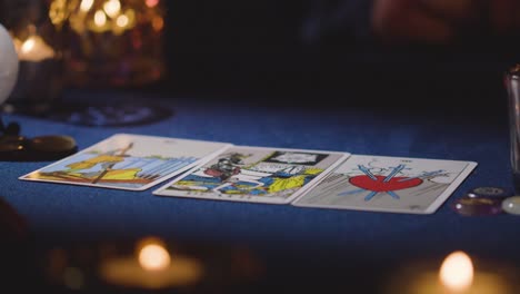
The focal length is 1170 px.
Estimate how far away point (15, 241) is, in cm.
54.0
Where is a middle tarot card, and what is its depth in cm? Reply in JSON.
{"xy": [256, 175], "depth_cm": 62.1}
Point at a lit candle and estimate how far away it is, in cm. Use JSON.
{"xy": [151, 268], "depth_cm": 51.1}
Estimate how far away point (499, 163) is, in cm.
65.1
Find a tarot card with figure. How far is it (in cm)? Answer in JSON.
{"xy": [129, 163], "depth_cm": 65.3}
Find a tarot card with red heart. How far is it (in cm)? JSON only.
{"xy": [388, 184], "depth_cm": 59.9}
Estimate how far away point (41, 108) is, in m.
0.806
